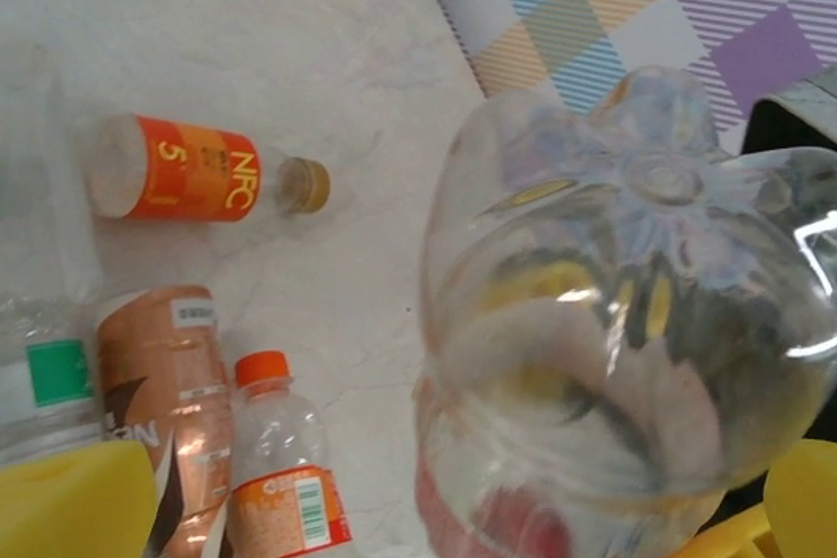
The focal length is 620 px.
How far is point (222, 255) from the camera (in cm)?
40.5
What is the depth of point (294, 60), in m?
0.548
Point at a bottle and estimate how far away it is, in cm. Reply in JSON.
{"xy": [295, 543], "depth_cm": 29.7}
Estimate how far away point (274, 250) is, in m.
0.438
